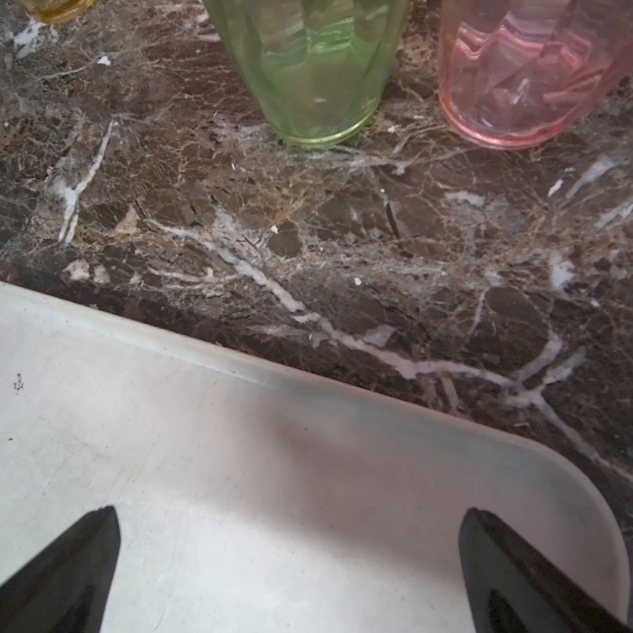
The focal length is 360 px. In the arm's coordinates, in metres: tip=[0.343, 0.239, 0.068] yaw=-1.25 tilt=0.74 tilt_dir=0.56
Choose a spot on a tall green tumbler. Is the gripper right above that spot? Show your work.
Tall green tumbler: at (313, 51)
Where the gripper would land: (309, 494)
Offset right in the picture: about 0.014 m
Offset up in the picture: about 0.138 m
Picture right, in the arm's axes = (cos(yaw), sin(yaw)) = (cos(-1.25), sin(-1.25)) = (0.315, -0.949)
Picture up, in the arm's axes = (-sin(yaw), cos(yaw)) = (0.949, 0.315)
Move = offset right * picture right + offset up * picture up = 0.014 * (0.315, -0.949) + 0.138 * (0.949, 0.315) = (0.135, 0.030) m
Goal = tip + move = (0.343, 0.239) + (0.135, 0.030) = (0.478, 0.269) m
Distance to move = sqrt(0.135^2 + 0.030^2) = 0.138 m
Lined up (within 0.02 m)? 0.138 >= 0.02, so no
